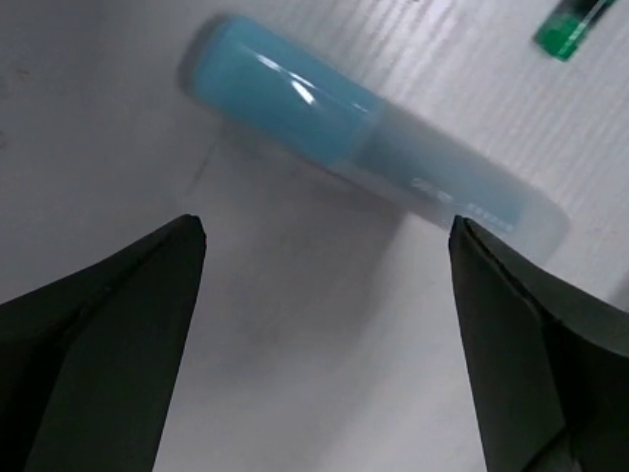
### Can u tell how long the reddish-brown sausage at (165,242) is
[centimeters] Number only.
reddish-brown sausage not visible

### Find the light-blue marker. Give the pixel, then the depth in centimeters.
(373,142), 16 cm

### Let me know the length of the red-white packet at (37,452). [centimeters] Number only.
no red-white packet visible

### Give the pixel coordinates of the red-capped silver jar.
not in view

